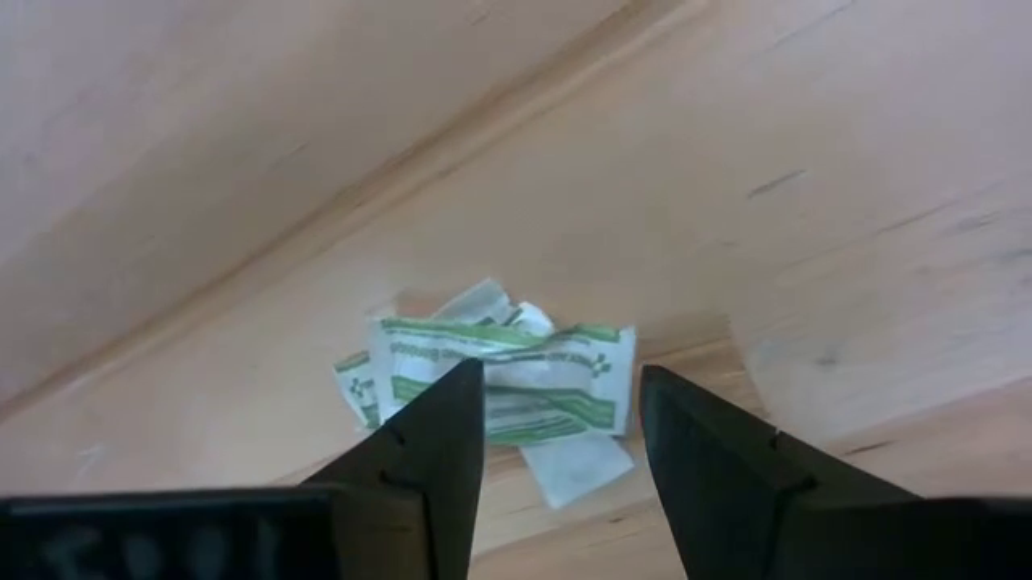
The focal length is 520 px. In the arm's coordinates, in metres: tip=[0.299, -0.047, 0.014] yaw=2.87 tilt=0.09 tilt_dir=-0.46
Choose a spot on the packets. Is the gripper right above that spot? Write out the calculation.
Packets: at (502, 387)
Going straight down, the gripper lands at: (569, 367)
Error right in the picture ≈ -0.015 m
Error up in the picture ≈ -0.006 m
Picture right, in the arm's axes = (cos(yaw), sin(yaw)) = (cos(2.87), sin(2.87)) = (-0.963, 0.268)
Picture up, in the arm's axes = (-sin(yaw), cos(yaw)) = (-0.268, -0.963)
Move = error right × picture right + error up × picture up = -0.015 × (-0.963, 0.268) + (-0.006) × (-0.268, -0.963) = (0.016, 0.002) m
New position = tip + move = (0.299, -0.047) + (0.016, 0.002) = (0.315, -0.045) m
Length of the move = √(0.016² + 0.002²) = 0.016 m
Lined up (within 0.02 m)? 0.016 < 0.02, so yes
